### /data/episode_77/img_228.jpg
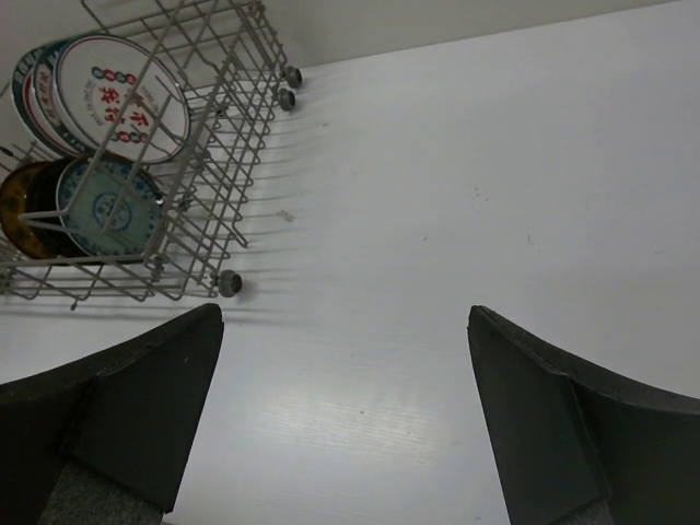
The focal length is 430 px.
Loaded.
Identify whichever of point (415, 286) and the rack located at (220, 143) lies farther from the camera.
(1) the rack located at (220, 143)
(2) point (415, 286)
1
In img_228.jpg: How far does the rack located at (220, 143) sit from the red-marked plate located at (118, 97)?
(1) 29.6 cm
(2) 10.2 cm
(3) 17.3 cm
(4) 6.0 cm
3
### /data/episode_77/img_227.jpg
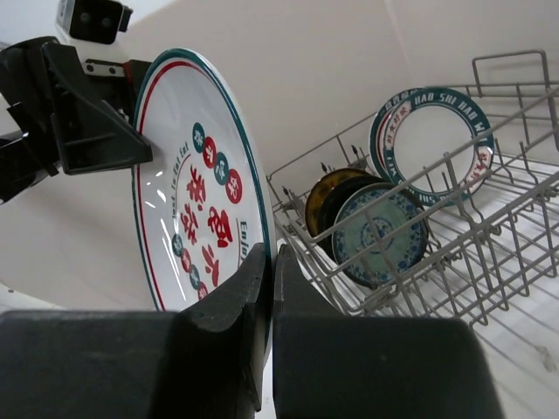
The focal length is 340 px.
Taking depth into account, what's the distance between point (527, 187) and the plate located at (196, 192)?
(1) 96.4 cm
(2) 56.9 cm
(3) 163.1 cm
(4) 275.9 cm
2
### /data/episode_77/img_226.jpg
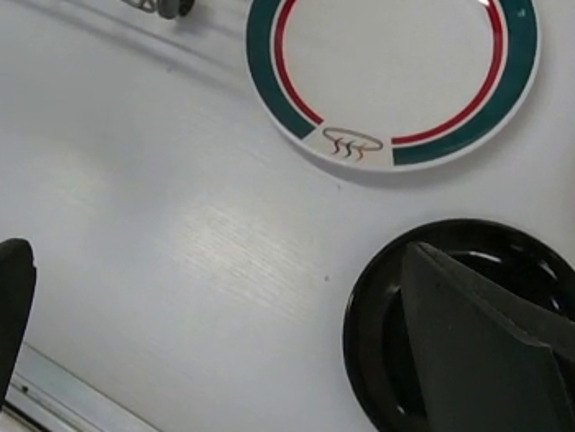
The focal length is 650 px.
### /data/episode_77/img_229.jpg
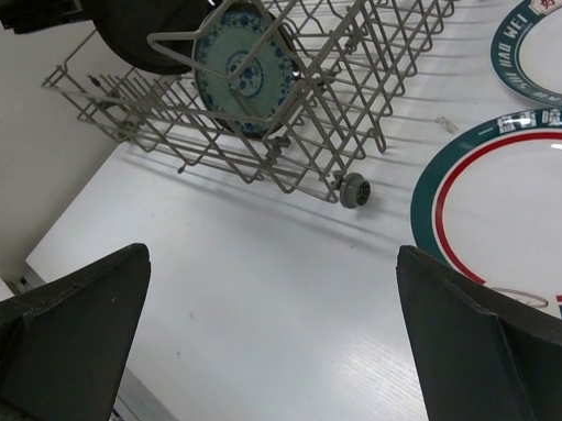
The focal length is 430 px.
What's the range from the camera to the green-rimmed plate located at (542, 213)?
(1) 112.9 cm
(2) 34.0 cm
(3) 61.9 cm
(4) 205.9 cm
2
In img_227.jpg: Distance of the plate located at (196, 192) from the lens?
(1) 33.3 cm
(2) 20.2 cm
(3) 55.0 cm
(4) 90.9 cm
2
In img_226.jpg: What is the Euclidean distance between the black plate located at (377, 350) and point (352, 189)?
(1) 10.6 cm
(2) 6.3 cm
1
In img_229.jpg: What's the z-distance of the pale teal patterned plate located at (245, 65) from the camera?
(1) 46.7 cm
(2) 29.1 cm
2
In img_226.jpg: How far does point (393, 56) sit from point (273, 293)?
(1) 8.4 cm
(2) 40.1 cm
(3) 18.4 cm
3
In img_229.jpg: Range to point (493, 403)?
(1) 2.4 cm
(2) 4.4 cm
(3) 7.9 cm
3
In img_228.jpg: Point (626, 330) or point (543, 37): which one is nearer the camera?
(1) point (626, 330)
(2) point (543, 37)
1
